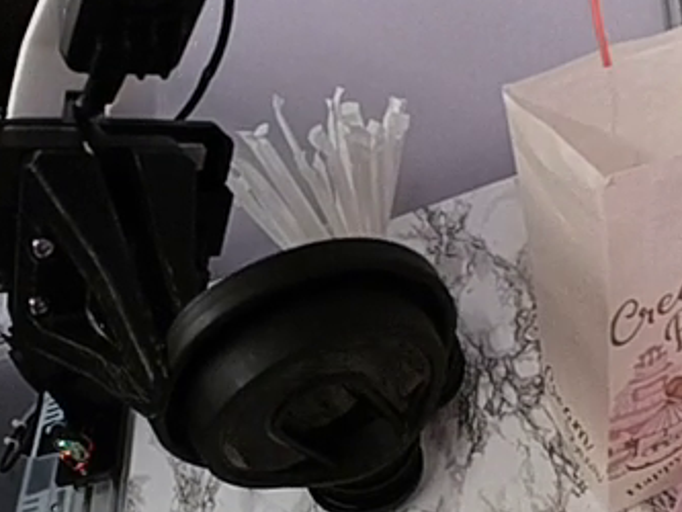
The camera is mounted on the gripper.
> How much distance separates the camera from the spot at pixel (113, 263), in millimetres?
Looks like 177 mm.
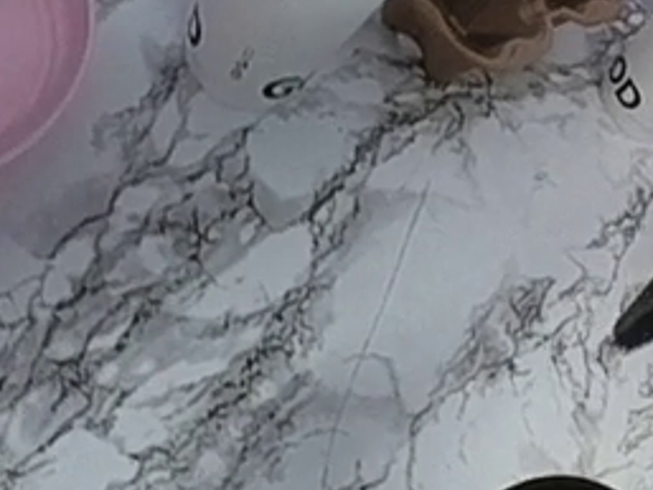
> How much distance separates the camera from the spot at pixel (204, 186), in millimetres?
Looks like 385 mm.
